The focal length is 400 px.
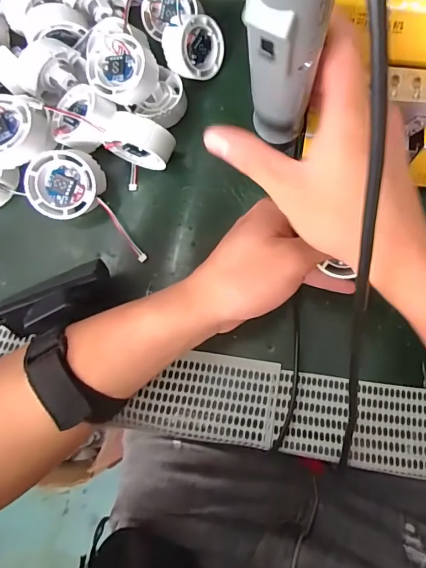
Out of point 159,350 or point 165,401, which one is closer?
point 159,350

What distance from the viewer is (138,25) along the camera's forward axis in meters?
0.361

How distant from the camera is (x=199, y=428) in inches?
12.77

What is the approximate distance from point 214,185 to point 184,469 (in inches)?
12.78

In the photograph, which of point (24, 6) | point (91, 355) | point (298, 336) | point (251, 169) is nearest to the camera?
point (251, 169)

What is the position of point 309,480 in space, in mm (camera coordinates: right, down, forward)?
(113, 209, 491)

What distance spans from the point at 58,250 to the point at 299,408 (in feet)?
0.762

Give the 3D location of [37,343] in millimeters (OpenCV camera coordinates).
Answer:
(-104, 31, 284)

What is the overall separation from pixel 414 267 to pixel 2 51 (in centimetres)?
36.5

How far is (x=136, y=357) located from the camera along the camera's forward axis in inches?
10.65

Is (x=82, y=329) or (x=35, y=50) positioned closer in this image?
(x=82, y=329)

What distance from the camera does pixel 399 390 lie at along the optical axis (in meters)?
0.279

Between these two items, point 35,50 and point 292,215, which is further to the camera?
point 35,50

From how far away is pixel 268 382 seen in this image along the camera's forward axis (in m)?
0.317

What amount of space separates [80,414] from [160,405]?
0.059 meters

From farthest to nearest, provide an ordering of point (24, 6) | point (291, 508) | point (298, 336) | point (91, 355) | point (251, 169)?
point (291, 508) > point (24, 6) > point (298, 336) > point (91, 355) > point (251, 169)

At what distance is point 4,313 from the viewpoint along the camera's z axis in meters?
0.312

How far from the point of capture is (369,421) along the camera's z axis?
0.291 meters

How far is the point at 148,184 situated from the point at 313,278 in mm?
163

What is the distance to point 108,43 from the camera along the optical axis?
1.051 ft

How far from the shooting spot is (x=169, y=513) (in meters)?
0.503

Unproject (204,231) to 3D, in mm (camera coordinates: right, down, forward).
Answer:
(-5, -47, 342)

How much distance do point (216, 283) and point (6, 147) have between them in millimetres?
204
